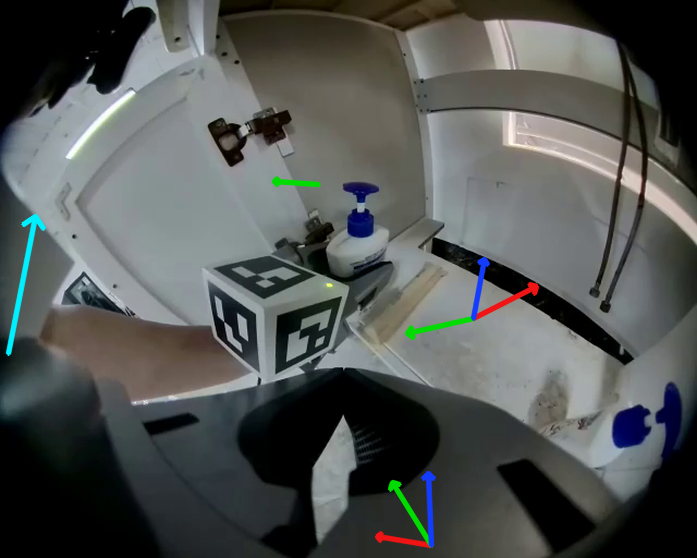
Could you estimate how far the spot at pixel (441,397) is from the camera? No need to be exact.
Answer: 6 centimeters.
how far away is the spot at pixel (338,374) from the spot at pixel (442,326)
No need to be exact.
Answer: 20 centimeters.
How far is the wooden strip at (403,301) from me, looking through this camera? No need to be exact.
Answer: 26 centimeters.
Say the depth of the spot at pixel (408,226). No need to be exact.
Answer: 43 centimeters.
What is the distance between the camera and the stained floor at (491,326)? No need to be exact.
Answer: 20 centimeters.
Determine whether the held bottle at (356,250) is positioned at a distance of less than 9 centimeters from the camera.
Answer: No.
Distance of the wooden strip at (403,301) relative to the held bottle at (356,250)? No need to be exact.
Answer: 14 centimeters.
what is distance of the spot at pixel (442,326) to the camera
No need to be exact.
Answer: 23 centimeters.
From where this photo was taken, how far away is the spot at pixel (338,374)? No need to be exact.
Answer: 10 centimeters.
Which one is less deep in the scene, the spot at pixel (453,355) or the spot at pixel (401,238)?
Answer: The spot at pixel (453,355).
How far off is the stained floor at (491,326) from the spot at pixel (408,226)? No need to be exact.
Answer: 33 centimeters.
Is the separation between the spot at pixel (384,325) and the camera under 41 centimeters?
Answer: Yes.
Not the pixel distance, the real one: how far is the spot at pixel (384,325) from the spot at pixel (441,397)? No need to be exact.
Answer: 18 centimeters.
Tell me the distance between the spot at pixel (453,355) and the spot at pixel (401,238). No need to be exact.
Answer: 30 centimeters.
